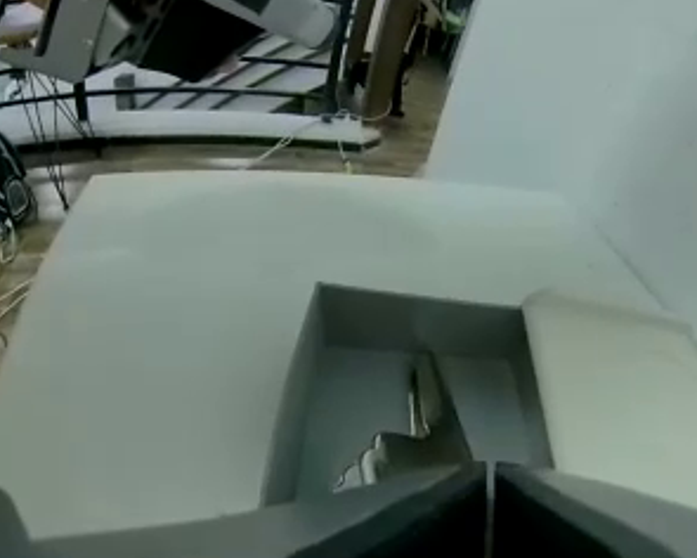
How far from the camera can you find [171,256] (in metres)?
0.310

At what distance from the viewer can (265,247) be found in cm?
32.6

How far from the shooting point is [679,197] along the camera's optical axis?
285mm

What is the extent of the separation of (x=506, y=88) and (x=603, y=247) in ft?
1.446

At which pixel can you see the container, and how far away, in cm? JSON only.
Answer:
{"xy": [296, 398], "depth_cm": 18.5}

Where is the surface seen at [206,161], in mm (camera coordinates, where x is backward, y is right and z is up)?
(-1976, -778, 610)

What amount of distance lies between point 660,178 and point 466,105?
60.2cm

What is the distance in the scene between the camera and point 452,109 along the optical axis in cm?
90.0

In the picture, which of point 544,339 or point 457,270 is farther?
point 457,270

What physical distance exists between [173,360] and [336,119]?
7.487 feet

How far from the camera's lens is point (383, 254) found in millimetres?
333

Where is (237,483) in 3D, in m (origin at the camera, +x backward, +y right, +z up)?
(-0.187, -0.066, -0.107)

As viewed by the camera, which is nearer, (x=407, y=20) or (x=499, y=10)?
(x=499, y=10)

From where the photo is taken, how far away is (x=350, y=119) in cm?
229.7

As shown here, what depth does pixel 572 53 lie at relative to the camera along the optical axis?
448 millimetres

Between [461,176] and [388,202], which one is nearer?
[388,202]

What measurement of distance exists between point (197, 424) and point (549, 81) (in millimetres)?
675

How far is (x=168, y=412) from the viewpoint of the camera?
0.215m
